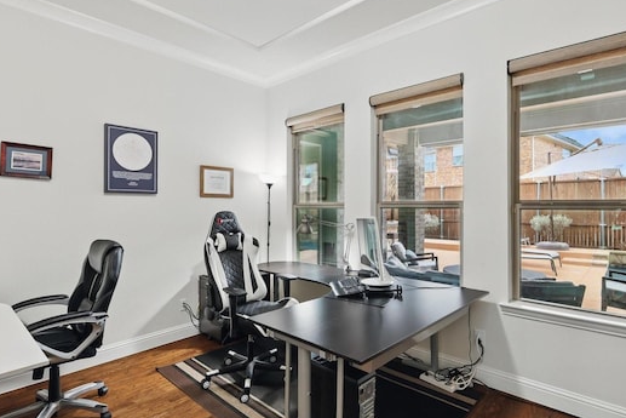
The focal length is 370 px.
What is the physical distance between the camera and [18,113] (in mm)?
2583

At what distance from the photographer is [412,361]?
2886mm

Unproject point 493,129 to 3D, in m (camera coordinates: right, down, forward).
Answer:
(1.25, -0.56, 2.55)

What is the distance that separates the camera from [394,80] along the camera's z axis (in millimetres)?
3084

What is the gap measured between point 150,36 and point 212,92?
74cm

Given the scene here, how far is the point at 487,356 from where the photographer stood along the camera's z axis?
101 inches

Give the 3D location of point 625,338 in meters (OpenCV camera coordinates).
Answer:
(1.76, 0.73, 2.10)

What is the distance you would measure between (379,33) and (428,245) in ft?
6.03

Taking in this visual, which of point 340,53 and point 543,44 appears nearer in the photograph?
point 543,44

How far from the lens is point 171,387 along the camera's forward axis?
2.61 metres

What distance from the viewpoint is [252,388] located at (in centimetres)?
259

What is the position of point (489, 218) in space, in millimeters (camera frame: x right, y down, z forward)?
(1233, 67, 2579)

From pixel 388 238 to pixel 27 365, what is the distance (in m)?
2.61

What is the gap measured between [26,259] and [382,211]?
2760 mm

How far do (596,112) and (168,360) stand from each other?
3551mm

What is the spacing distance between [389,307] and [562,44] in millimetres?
1949

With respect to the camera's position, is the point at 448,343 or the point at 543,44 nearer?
the point at 543,44

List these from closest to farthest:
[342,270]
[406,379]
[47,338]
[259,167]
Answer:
[47,338] < [406,379] < [342,270] < [259,167]

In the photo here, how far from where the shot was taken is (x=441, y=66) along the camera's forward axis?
2.80 m

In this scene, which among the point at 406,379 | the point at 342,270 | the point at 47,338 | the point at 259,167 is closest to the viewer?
the point at 47,338

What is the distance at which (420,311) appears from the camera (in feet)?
6.92

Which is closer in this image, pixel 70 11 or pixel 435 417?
pixel 435 417

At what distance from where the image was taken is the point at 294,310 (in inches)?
83.2
